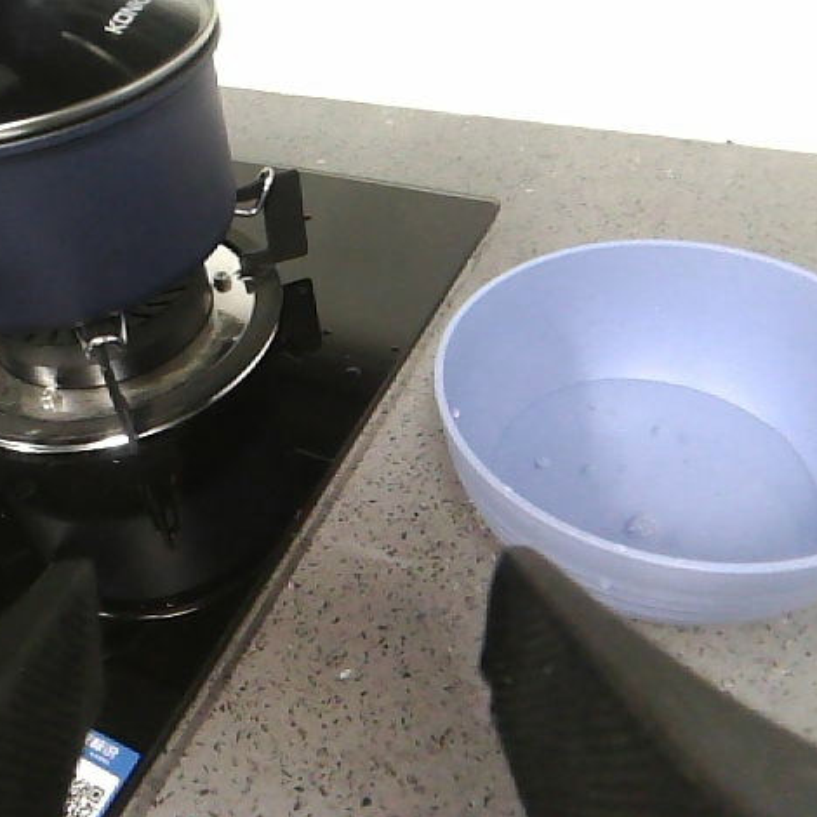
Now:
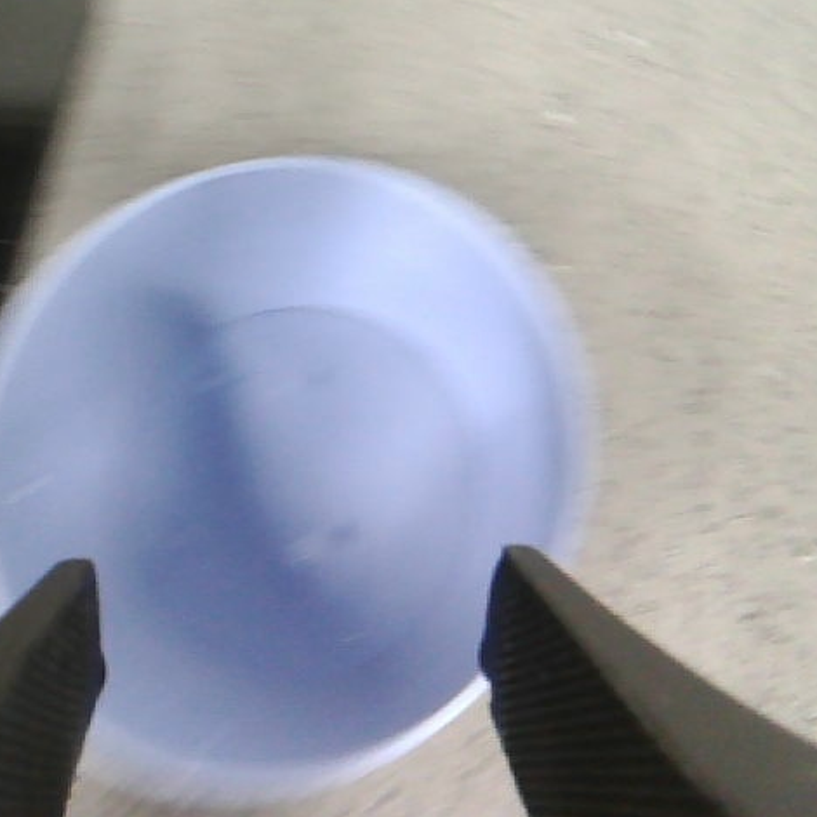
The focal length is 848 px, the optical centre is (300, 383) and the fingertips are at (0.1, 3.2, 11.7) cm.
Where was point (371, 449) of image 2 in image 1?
[716, 482]
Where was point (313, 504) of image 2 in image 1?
[645, 499]
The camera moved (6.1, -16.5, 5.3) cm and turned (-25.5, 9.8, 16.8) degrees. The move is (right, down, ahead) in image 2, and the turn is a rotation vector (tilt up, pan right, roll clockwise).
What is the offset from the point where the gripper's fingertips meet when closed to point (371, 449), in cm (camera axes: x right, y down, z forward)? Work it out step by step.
In image 1: (716, 482)
Lens distortion: small
Corrected for the turn = (716, 482) rotated by (25.5, -9.8, -16.8) degrees = (527, -4)
Shift in y = -4 - 449 = -453 px
Pixels from centre = -4 - 383 = -387 px
Depth = (focal length · move down - pixels from centre · move ahead) / shift = (848 · (-16.5) - (-387) · 5.3) / (-453) = (-13992 - (-2051.1)) / (-453) = -11940.9 / (-453) = 26.4 cm
Right of the camera = (x - centre x) · depth / focal length = (371 - 300) · 26.4 / 848 = 2.2 cm
Down from the camera = (y - centre y) · depth / focal length = (449 - 383) · 26.4 / 848 = 2.1 cm
Offset = (right, down, depth) - fingertips = (2.2, 2.1, 26.4) - (0.1, 3.2, 11.7) = (2.1, -1.1, 14.7) cm
Would closing now pinch that exact spot? no
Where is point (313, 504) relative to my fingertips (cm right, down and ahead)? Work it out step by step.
In image 1: (645, 499)
Lens distortion: small
Corrected for the turn = (645, 499) rotated by (25.5, -9.8, -16.8) degrees = (464, 34)
Shift in y = 34 - 504 = -470 px
Pixels from centre = 34 - 383 = -349 px
Depth = (focal length · move down - pixels from centre · move ahead) / shift = (848 · (-16.5) - (-349) · 5.3) / (-470) = (-13992 - (-1849.7)) / (-470) = -12142.3 / (-470) = 25.8 cm
Right of the camera = (x - centre x) · depth / focal length = (313 - 300) · 25.8 / 848 = 0.4 cm
Down from the camera = (y - centre y) · depth / focal length = (504 - 383) · 25.8 / 848 = 3.7 cm
Offset = (right, down, depth) - fingertips = (0.4, 3.7, 25.8) - (0.1, 3.2, 11.7) = (0.3, 0.5, 14.1) cm
Would closing now pinch that exact spot? no
